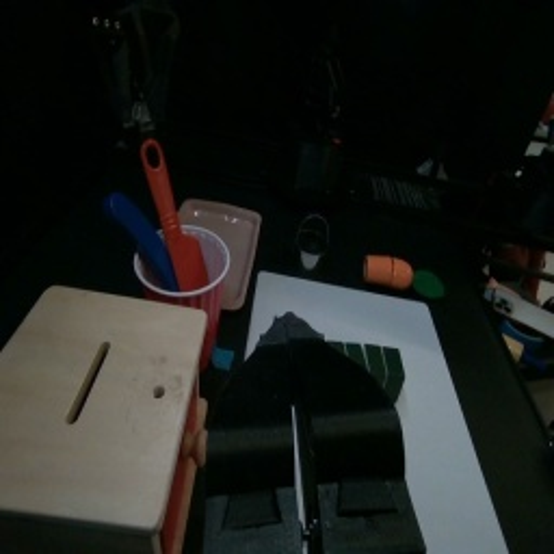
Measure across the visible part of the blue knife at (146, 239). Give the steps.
Actual size ≈ 2.6 cm
Edge pixels: (137, 246), (156, 232)
Size in the image = √((156 − 137)² + (246 − 232)²) = 24 px
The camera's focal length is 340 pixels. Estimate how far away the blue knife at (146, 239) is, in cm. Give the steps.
Depth = focal length × actual size / size in the image = 340 × 2.6 / 24 = 36.8 cm
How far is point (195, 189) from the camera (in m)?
0.719
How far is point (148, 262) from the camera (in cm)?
37.5
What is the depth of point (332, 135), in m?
0.818
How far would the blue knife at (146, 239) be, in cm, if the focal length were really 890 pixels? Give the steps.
Depth = focal length × actual size / size in the image = 890 × 2.6 / 24 = 96.4 cm
